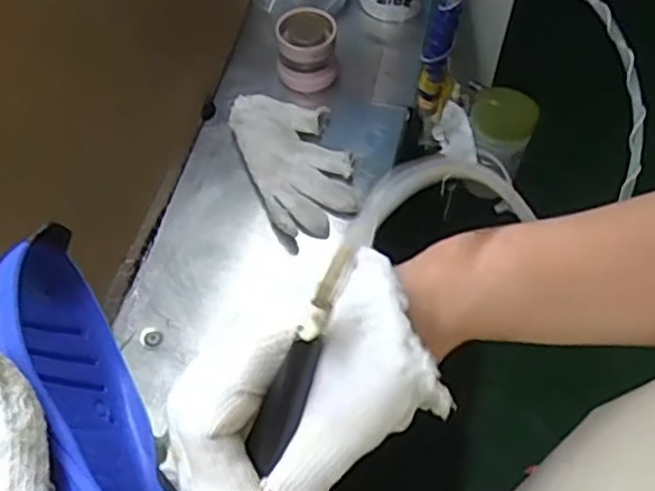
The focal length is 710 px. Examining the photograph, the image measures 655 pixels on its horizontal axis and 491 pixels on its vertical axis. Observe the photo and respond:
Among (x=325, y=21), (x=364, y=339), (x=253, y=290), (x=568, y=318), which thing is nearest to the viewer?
(x=364, y=339)

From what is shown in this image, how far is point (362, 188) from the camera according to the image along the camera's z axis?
0.723 metres

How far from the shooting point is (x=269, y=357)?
0.267m

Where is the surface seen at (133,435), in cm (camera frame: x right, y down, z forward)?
(-9.3, 9.1, 33.9)

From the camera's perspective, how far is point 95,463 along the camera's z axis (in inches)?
12.11

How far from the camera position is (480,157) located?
84.1cm

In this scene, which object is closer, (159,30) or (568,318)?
(568,318)

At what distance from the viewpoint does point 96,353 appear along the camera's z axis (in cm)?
34.6

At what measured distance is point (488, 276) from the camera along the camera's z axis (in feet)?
0.915

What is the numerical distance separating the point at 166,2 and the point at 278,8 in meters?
0.143

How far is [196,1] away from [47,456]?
0.665 meters

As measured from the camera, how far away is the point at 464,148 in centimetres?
84.3

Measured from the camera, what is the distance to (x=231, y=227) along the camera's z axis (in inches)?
27.74

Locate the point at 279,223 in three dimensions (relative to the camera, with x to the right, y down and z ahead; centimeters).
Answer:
(-4.7, -2.2, 68.6)

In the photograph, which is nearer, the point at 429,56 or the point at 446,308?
the point at 446,308

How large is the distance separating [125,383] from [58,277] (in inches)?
2.43

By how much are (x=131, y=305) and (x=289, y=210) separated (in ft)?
0.580

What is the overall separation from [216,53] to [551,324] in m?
0.665

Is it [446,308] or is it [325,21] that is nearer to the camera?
[446,308]

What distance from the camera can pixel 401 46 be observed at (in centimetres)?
89.5

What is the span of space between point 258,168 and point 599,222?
46.1 centimetres

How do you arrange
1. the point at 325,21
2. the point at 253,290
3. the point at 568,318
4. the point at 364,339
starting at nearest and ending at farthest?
the point at 364,339
the point at 568,318
the point at 253,290
the point at 325,21

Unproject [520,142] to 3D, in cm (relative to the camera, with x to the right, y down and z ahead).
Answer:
(22.8, -12.2, 83.9)
